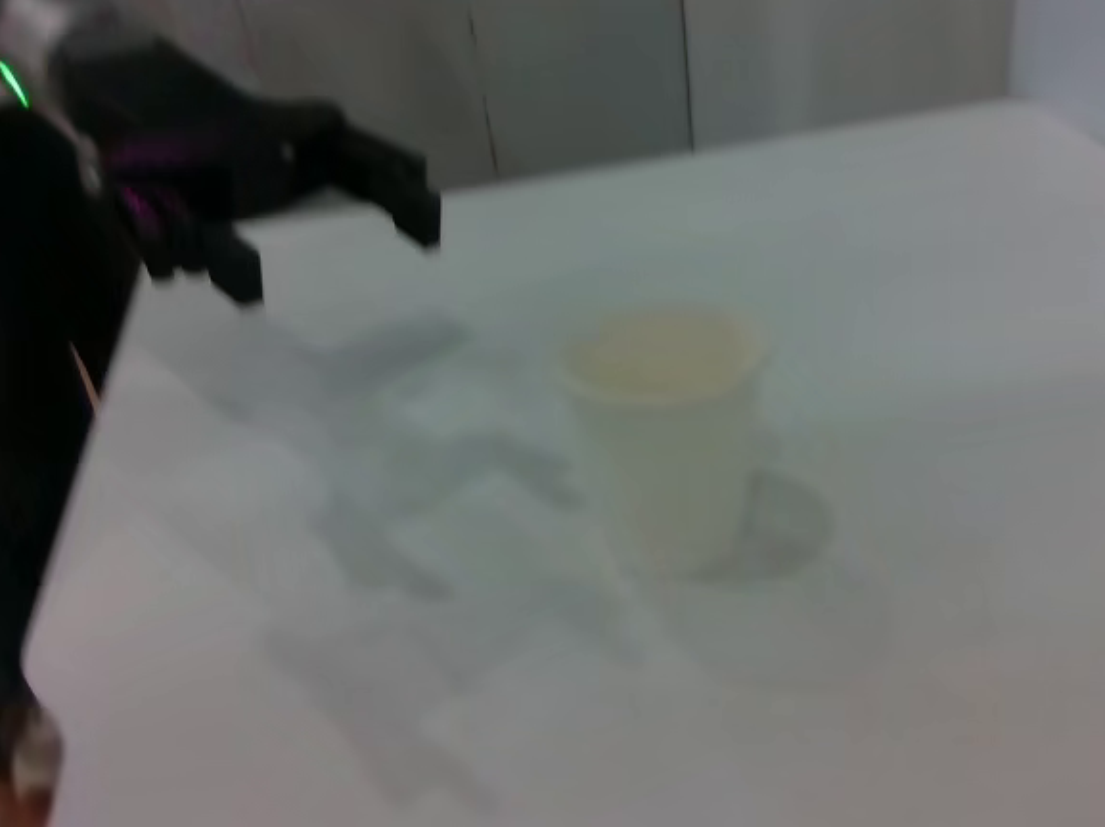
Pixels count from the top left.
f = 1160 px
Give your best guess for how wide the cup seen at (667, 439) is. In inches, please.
2.5
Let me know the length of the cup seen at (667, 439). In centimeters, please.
10.0
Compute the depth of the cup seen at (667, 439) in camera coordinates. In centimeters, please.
39.0
